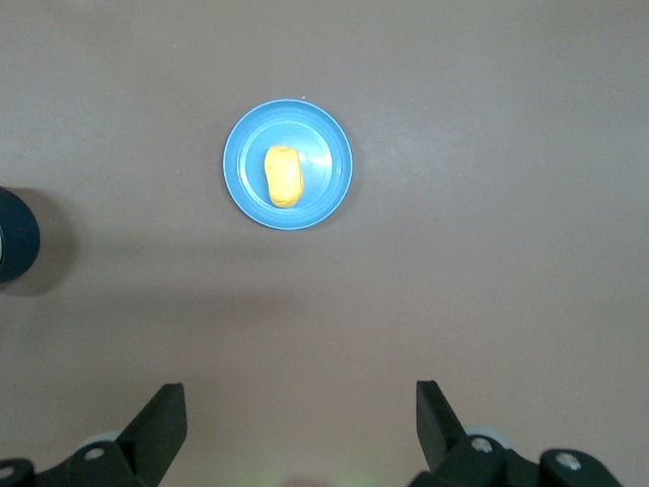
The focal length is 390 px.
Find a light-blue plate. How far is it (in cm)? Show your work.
Position in the image: (296, 124)
Endpoints: (288, 99), (288, 229)
Span in pixels = 229 - 99 = 130 px
Real span ≈ 19.7 cm
Depth = focal length × real span / span in pixels = 390 × 19.7 / 130 = 59.1 cm
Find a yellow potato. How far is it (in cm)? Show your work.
Position in the image: (282, 167)
Endpoints: (279, 146), (289, 206)
Span in pixels = √((289 - 279)² + (206 - 146)²) = 61 px
Real span ≈ 8.9 cm
Depth = focal length × real span / span in pixels = 390 × 8.9 / 61 = 56.9 cm
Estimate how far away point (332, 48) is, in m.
0.599
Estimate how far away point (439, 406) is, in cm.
12.5
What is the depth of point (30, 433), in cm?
67.7
